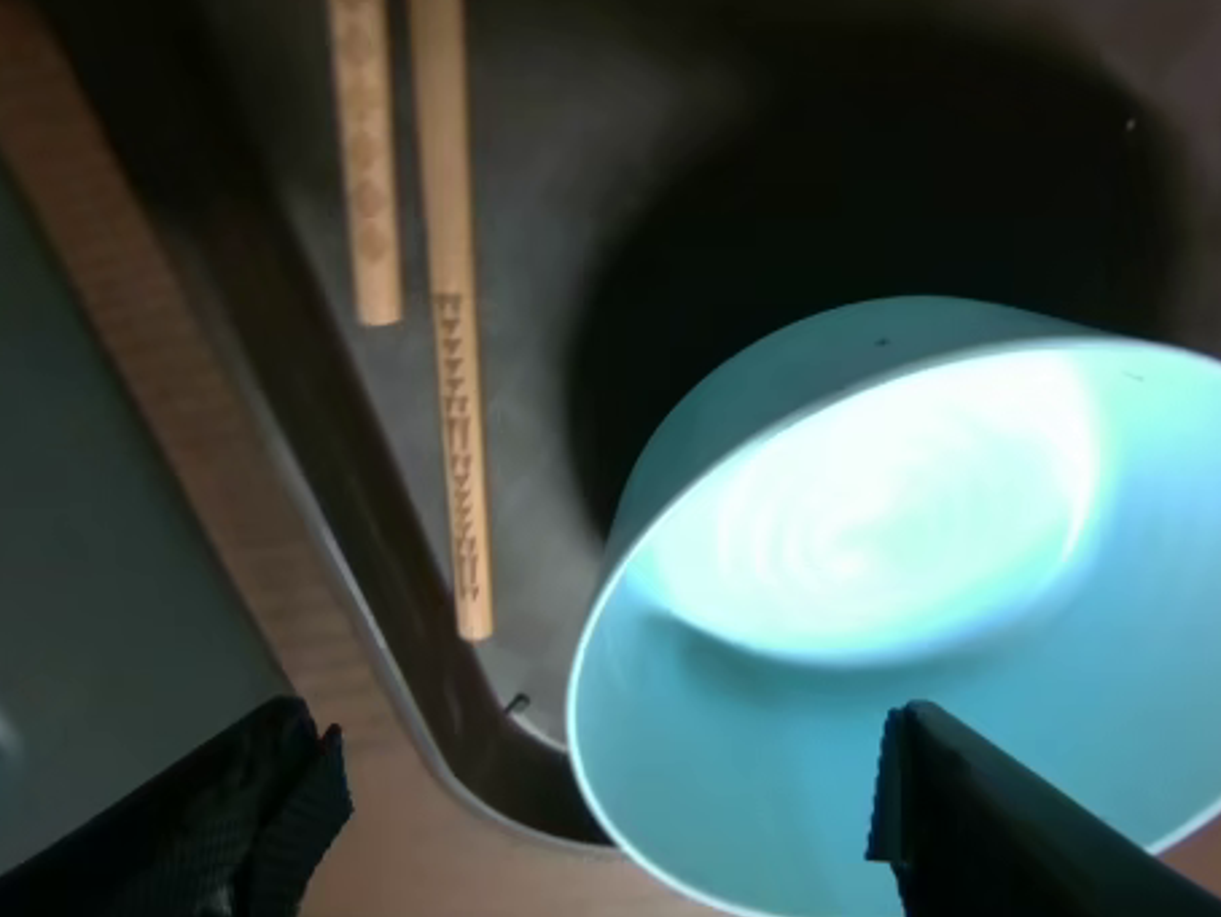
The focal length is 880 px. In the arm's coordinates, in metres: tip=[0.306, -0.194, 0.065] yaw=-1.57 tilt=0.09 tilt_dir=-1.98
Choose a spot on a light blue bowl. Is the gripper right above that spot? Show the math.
Light blue bowl: at (1117, 590)
Spot straight below the gripper: (553, 443)
Error right in the image ≈ 0.109 m
Error up in the image ≈ -0.028 m
Image right, in the arm's axes = (cos(yaw), sin(yaw)) = (cos(-1.57), sin(-1.57)) = (0.001, -1.000)
Image up, in the arm's axes = (-sin(yaw), cos(yaw)) = (1.000, 0.001)
Move = error right × image right + error up × image up = 0.109 × (0.001, -1.000) + (-0.028) × (1.000, 0.001) = (-0.028, -0.109) m
Goal = tip + move = (0.306, -0.194) + (-0.028, -0.109) = (0.278, -0.303) m
Length of the move = √((-0.028)² + (-0.109)²) = 0.113 m
Lined up (within 0.02 m)? 0.113 ≥ 0.02, so no
